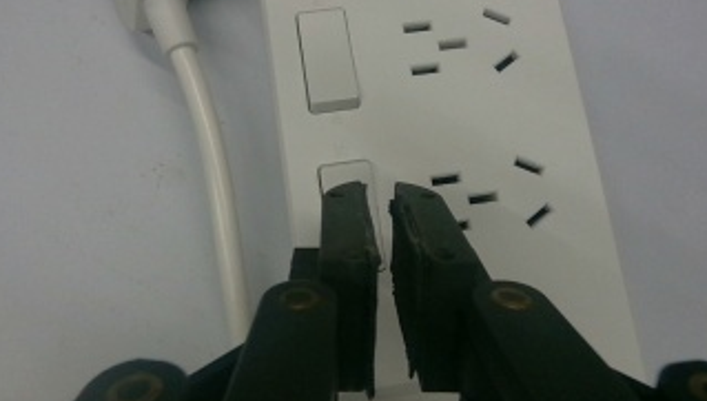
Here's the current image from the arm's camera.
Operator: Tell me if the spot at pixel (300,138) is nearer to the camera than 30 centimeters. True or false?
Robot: True
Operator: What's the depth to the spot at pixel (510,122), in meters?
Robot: The z-distance from the camera to the spot at pixel (510,122) is 0.132 meters.
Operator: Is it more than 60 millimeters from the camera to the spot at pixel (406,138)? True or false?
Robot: True
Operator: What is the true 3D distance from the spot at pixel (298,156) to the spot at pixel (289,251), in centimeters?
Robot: Measured point to point, the spot at pixel (298,156) and the spot at pixel (289,251) are 3.4 centimeters apart.
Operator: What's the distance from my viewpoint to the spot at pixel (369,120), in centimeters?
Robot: From the lens, the spot at pixel (369,120) is about 13.0 centimeters away.
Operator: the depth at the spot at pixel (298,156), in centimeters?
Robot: In this image, the depth of the spot at pixel (298,156) is roughly 12.7 centimeters.
